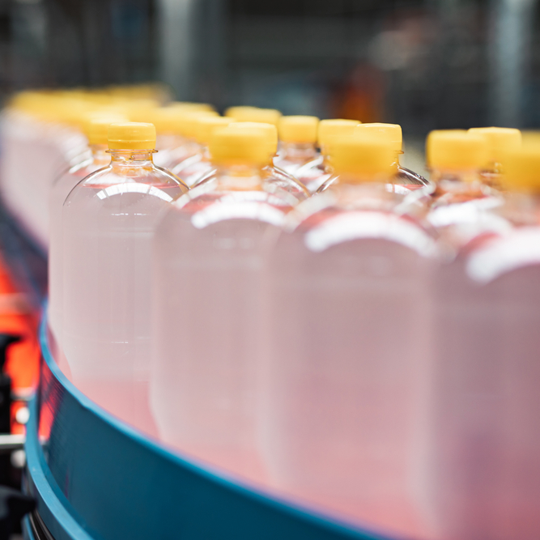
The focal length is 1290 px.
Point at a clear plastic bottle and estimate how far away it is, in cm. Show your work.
Location: (214, 306)
Opposite edges: (201, 459), (228, 129)
Apparent size = sqrt((228 - 201)**2 + (459 - 129)**2) = 331 px
True size ~ 16.8 cm
Distance from the camera = focal length * true size / apparent size = 1290 * 16.8 / 331 = 65.5 cm
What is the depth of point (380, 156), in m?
0.59
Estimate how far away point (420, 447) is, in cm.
58.5
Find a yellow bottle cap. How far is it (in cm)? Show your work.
Location: (363, 158)
Opposite edges: (329, 156), (396, 159)
Apparent size = sqrt((396 - 329)**2 + (159 - 156)**2) = 67 px
True size ~ 3.0 cm
Distance from the camera = focal length * true size / apparent size = 1290 * 3.0 / 67 = 57.8 cm
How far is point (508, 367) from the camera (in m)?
0.56
